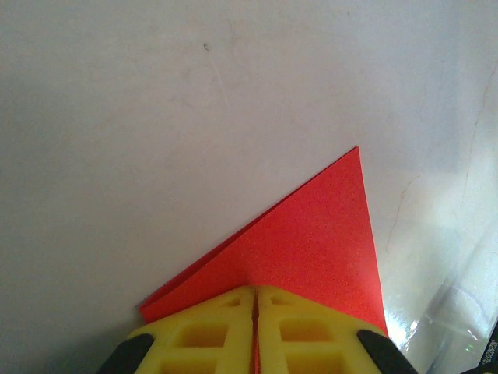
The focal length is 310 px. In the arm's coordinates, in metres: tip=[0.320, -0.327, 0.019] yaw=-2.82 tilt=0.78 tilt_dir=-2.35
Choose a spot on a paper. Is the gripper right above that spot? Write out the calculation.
Paper: at (311, 241)
Where the gripper would land: (252, 299)
Offset right in the picture ~ 0.028 m
Offset up in the picture ~ 0.013 m
Picture right, in the arm's axes = (cos(yaw), sin(yaw)) = (cos(-2.82), sin(-2.82)) = (-0.949, -0.316)
Picture up, in the arm's axes = (-sin(yaw), cos(yaw)) = (0.316, -0.949)
Move = offset right * picture right + offset up * picture up = 0.028 * (-0.949, -0.316) + 0.013 * (0.316, -0.949) = (-0.022, -0.021) m
New position = tip + move = (0.320, -0.327) + (-0.022, -0.021) = (0.298, -0.348) m
Distance to move = sqrt((-0.022)**2 + (-0.021)**2) = 0.030 m
Lined up (within 0.02 m)? 0.030 >= 0.02, so no
